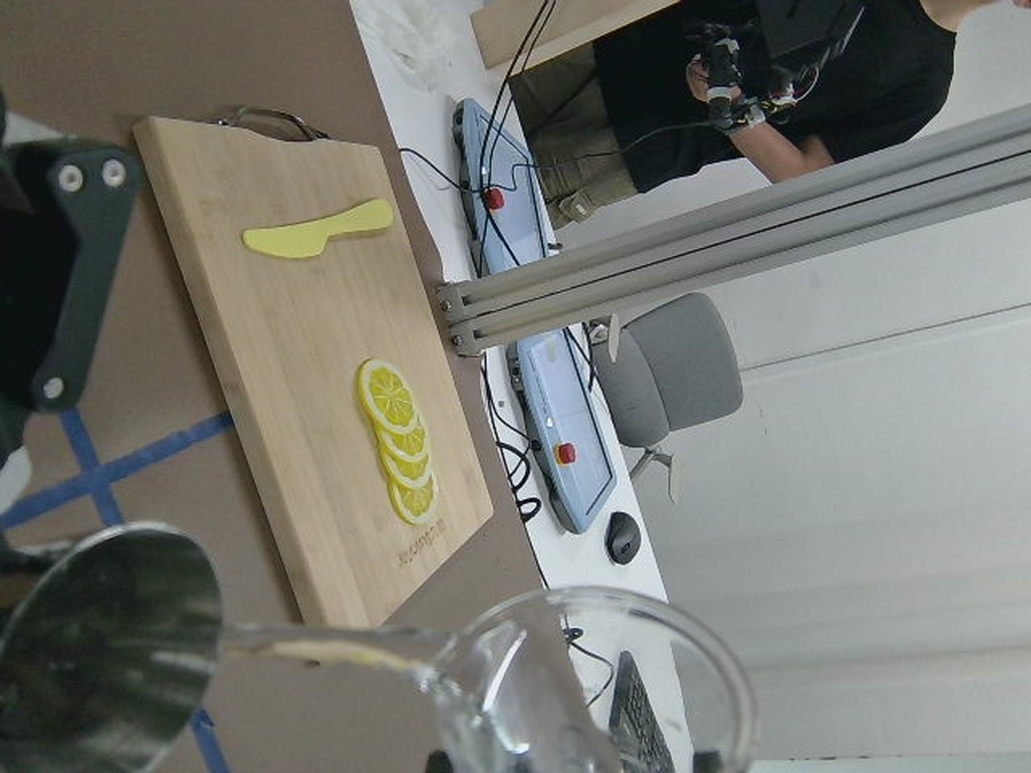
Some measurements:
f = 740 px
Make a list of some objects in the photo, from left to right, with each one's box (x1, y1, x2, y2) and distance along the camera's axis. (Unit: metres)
- wooden cutting board: [134, 118, 491, 626]; 0.461 m
- yellow knife: [243, 198, 395, 259]; 0.488 m
- lemon slice: [358, 359, 419, 435]; 0.531 m
- lemon slice: [375, 422, 429, 464]; 0.539 m
- lemon slice: [380, 448, 433, 490]; 0.536 m
- lemon slice: [390, 475, 438, 525]; 0.542 m
- gray office chair: [590, 293, 743, 502]; 2.213 m
- black computer mouse: [606, 511, 641, 564]; 1.247 m

